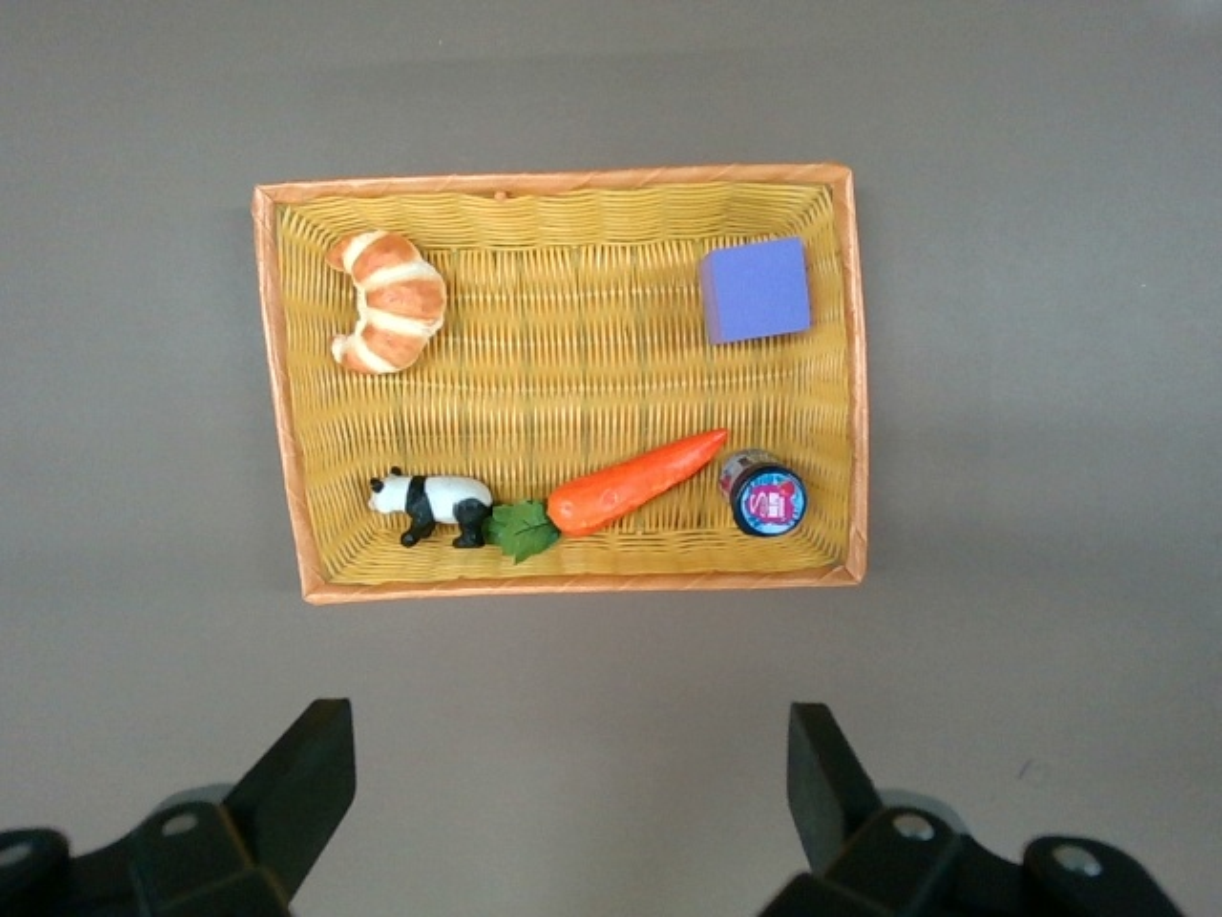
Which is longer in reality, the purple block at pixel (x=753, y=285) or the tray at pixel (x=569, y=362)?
tray
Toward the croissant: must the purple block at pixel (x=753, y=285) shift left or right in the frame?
left
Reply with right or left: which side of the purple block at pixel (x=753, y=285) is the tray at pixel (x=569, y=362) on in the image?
left
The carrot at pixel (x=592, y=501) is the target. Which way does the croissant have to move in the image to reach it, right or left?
right
